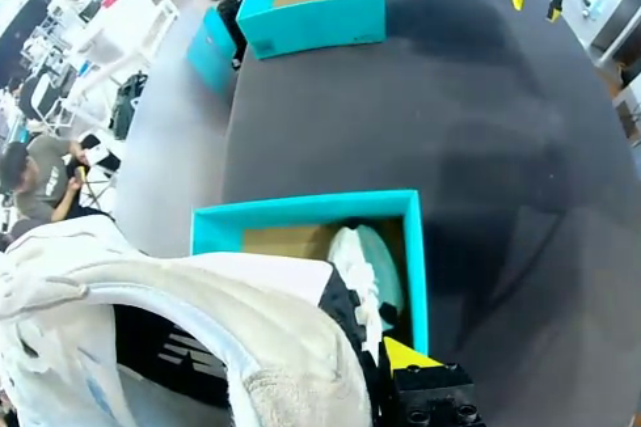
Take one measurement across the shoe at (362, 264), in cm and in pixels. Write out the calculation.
Physical span ~ 15.0 cm
Endpoints: (348, 228), (388, 329)
Span in the image = sqrt((388 - 348)**2 + (329 - 228)**2) = 109 px
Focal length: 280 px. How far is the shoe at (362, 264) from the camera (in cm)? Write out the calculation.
Depth = focal length * physical span / span in the image = 280 * 15.0 / 109 = 38.5 cm
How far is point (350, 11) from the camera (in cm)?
42.1
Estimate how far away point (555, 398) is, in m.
0.374
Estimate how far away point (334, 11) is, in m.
0.417
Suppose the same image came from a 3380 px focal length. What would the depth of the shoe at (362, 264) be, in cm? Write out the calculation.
Depth = focal length * physical span / span in the image = 3380 * 15.0 / 109 = 465.1 cm
